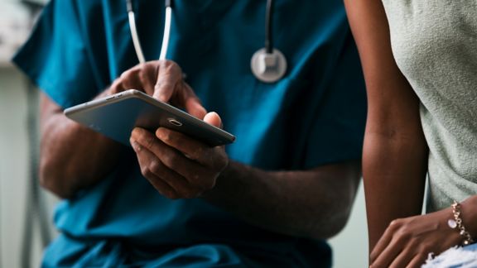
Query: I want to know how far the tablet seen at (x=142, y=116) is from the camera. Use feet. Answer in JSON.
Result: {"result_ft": 4.0}
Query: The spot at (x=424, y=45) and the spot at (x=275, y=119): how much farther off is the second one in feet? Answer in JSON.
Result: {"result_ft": 0.9}
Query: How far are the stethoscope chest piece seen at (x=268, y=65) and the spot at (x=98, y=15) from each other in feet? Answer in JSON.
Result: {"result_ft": 0.8}
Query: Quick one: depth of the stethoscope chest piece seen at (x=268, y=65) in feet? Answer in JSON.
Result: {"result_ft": 4.9}
